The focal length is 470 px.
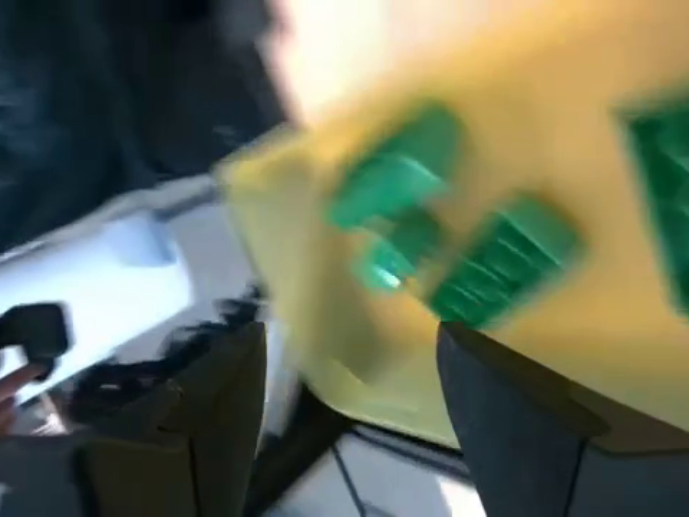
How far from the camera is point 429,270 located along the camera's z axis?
0.236 m

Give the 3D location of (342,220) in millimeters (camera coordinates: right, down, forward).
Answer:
(-1, -17, 205)

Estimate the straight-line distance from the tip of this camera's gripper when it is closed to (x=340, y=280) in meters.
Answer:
0.140

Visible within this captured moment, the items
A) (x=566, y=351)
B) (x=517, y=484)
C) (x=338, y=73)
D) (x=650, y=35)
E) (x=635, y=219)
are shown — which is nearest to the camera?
(x=517, y=484)

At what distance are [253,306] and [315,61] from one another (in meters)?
0.263

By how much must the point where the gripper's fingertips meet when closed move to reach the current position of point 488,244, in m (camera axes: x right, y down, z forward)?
(0.054, -0.024, 0.077)

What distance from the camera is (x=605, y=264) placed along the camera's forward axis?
176 millimetres

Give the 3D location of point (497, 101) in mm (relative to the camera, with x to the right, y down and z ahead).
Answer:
(56, -58, 177)

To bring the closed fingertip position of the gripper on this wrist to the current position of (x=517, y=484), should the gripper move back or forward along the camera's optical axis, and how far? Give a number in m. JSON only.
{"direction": "back", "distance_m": 0.034}

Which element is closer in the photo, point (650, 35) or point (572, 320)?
point (650, 35)

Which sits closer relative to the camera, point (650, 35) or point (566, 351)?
point (650, 35)

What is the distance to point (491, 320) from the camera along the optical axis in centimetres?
20.1

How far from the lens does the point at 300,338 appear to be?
0.766 feet

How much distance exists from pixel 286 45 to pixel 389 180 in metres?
0.117

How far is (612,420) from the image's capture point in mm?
65

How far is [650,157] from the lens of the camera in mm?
131

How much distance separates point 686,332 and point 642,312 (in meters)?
0.014

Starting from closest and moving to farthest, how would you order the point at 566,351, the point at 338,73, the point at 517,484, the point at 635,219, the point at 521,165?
the point at 517,484 < the point at 635,219 < the point at 521,165 < the point at 566,351 < the point at 338,73

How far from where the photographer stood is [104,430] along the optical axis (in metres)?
0.058

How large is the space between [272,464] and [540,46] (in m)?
0.219

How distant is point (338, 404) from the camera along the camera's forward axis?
239 mm

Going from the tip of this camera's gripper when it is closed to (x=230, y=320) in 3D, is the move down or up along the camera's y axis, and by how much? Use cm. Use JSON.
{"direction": "down", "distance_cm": 4.3}

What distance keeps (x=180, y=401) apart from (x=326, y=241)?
181 mm

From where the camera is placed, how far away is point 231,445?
2.95 inches

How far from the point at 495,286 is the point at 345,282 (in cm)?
8.5

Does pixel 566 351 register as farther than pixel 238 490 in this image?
Yes

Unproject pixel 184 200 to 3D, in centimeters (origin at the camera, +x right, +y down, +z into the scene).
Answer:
(-28.6, -10.4, 81.3)
